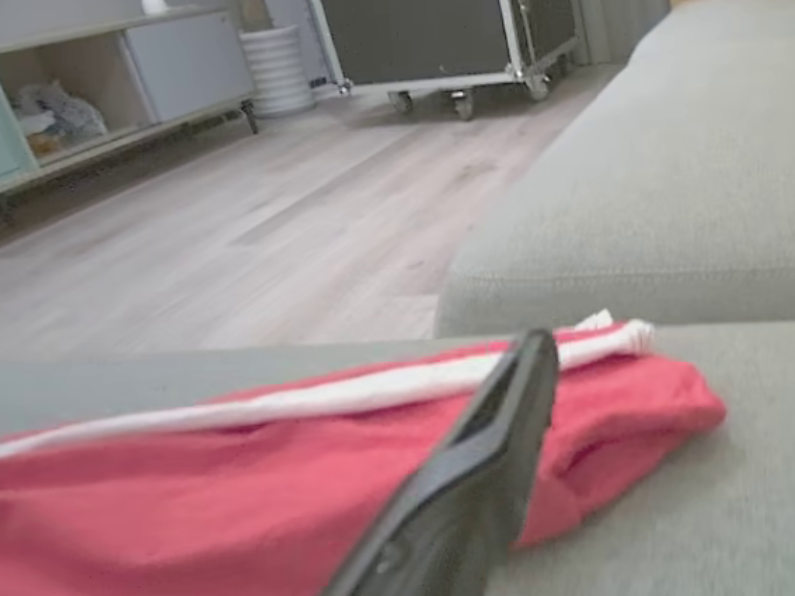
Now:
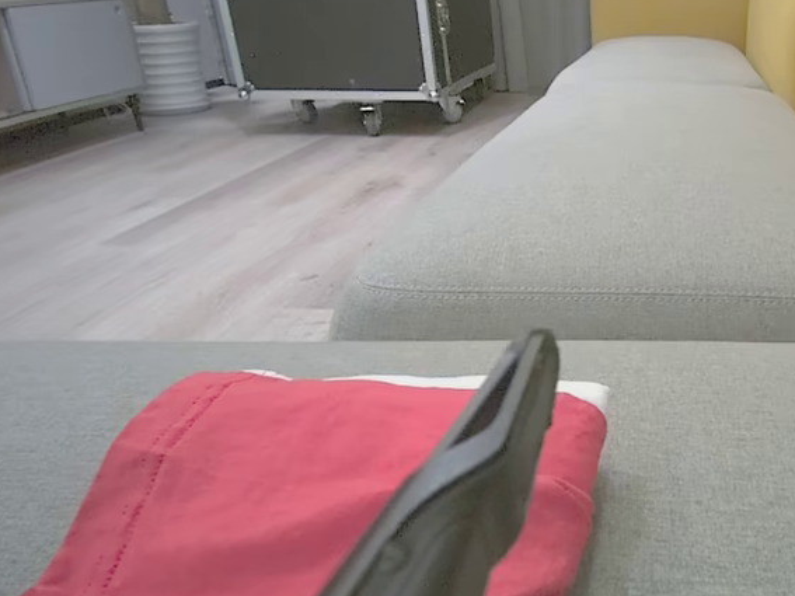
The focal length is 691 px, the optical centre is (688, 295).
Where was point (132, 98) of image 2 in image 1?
[245, 104]
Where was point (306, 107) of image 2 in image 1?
[402, 98]
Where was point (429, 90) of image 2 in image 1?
[515, 70]
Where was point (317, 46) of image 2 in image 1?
[407, 38]
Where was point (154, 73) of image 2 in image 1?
[263, 78]
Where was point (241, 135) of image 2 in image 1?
[346, 130]
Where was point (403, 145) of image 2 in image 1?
[494, 127]
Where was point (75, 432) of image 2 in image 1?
hidden
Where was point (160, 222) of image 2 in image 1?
[279, 220]
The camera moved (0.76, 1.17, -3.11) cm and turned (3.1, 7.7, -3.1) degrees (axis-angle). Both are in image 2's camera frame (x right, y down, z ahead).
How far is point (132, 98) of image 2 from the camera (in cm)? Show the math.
Match in image 1: (245, 104)
Lens distortion: too large to triangulate
Depth ~ 253.9 cm
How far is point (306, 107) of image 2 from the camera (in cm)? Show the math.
Match in image 1: (402, 98)
Lens distortion: small
With the camera's turn undone = (402, 98) rotated by (-3.1, -7.7, 3.1) degrees = (303, 108)
Parallax in x = 303 - 306 = -3 px, too small to triangulate
Depth ~ 277.9 cm
